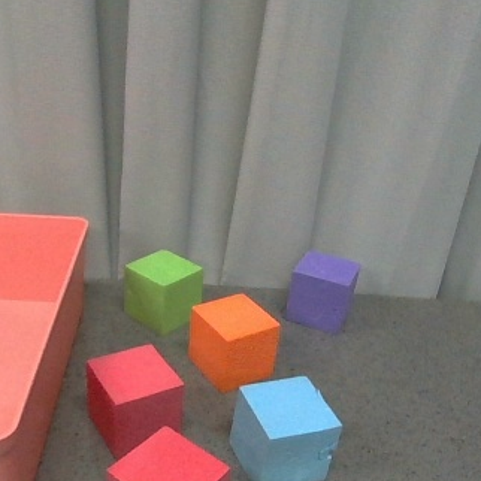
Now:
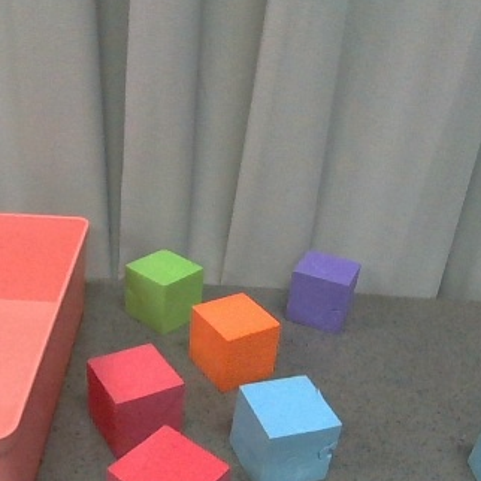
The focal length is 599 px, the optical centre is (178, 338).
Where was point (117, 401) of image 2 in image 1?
[116, 401]
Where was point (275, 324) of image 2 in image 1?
[275, 325]
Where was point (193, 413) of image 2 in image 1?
[193, 413]
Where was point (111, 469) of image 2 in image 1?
[110, 471]
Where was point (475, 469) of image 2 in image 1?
[475, 470]
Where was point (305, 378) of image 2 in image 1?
[305, 379]
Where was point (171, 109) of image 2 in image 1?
[170, 109]
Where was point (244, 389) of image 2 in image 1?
[244, 389]
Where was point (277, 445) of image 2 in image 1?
[277, 446]
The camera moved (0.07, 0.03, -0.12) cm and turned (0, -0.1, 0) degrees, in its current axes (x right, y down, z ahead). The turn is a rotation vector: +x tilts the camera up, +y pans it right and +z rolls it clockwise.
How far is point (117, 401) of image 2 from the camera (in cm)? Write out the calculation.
In image 1: (116, 401)
Lens distortion: small
Corrected for the turn = (116, 401) rotated by (0, 0.1, 0) degrees = (117, 401)
Disparity in x = 117 - 117 = 0 px, too small to triangulate
Depth ~ 45.0 cm
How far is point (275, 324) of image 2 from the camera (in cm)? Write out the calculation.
In image 1: (275, 325)
Lens distortion: small
Corrected for the turn = (275, 325) rotated by (0, 0.1, 0) degrees = (276, 325)
Disparity in x = 276 - 275 = 1 px, too small to triangulate
Depth ~ 54.5 cm
